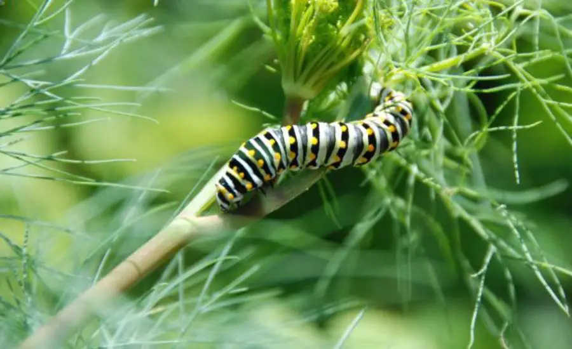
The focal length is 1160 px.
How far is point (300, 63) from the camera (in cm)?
20.7
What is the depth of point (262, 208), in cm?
20.4
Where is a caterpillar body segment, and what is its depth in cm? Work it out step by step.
Location: (314, 147)
Edges: (215, 185), (412, 113)
Apparent size = sqrt((412 - 215)^2 + (185 - 113)^2) = 210 px
Physical size ≈ 3.8 cm
Distance from the camera = focal length * physical size / apparent size = 1160 * 3.8 / 210 = 21.0 cm
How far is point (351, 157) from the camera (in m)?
0.21
